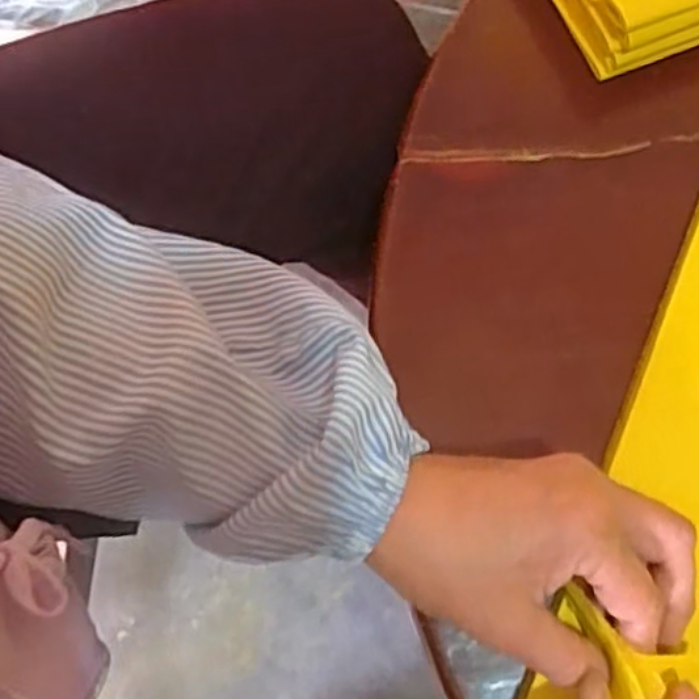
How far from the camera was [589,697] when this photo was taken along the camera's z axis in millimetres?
314

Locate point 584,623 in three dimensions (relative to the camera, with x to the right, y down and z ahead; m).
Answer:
(0.097, 0.113, 0.338)

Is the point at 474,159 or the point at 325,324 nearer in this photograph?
the point at 325,324

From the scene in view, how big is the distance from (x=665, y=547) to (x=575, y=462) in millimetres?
50

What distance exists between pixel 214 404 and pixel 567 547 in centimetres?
13.8

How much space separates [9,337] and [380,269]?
183mm

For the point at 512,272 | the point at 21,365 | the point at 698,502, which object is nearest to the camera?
the point at 21,365

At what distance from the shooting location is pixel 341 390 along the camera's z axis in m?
0.306

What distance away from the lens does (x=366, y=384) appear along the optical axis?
0.310 meters

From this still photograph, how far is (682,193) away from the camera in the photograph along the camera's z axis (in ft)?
1.336

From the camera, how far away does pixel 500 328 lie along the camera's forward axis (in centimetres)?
40.6

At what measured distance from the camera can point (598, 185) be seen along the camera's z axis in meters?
0.416

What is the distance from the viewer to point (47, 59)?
0.434 metres

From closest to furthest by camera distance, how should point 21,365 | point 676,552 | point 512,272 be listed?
point 21,365 < point 676,552 < point 512,272

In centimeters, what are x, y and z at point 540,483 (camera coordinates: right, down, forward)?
(7.4, 5.1, 31.4)

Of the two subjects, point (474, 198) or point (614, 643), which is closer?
point (614, 643)

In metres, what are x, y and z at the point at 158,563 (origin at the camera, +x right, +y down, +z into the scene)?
(-0.188, 0.215, 0.888)

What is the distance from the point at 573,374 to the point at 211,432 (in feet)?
0.600

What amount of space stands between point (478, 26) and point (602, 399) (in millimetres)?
220

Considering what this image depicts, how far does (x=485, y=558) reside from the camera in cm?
30.4

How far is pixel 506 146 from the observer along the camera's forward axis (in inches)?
16.74

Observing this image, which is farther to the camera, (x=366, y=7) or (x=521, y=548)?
(x=366, y=7)

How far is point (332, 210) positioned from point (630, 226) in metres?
0.173
